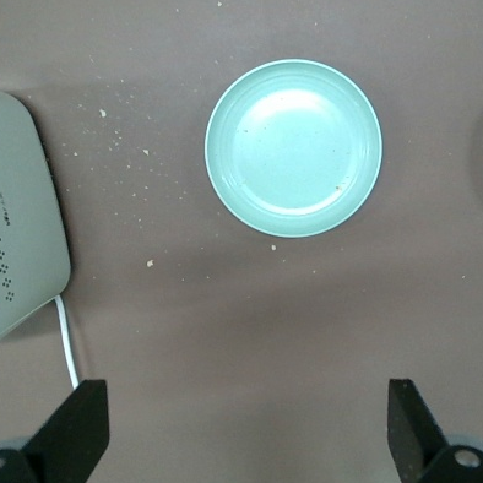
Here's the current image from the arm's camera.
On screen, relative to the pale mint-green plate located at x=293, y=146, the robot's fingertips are lower.
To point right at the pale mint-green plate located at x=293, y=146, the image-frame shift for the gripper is up.
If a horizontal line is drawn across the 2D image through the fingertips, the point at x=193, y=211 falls above it.
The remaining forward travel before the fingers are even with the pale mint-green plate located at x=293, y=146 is 39 cm.
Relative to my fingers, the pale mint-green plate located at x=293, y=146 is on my right.
